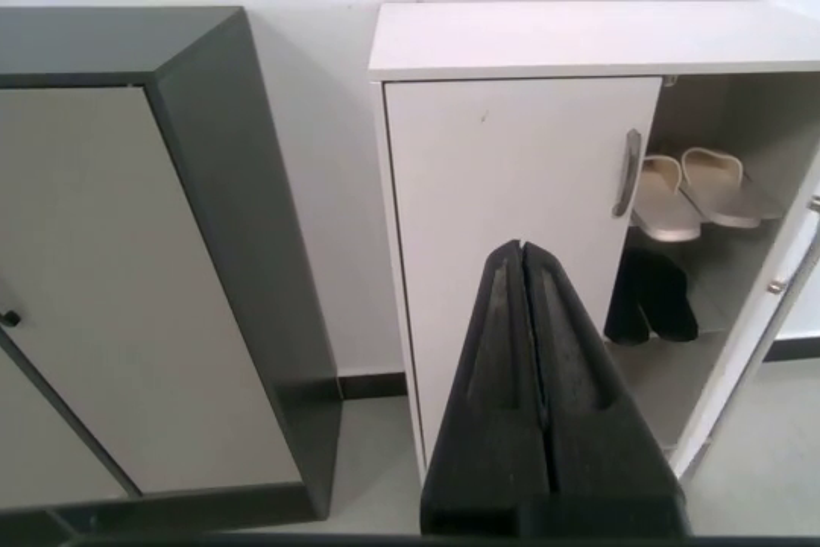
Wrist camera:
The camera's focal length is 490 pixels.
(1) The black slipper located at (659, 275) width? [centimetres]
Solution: 8.8
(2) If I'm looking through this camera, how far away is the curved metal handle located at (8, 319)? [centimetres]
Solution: 55.1
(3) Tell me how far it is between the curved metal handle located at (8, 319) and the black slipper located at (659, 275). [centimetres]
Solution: 89.8
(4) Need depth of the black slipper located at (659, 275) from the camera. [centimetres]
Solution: 85.3
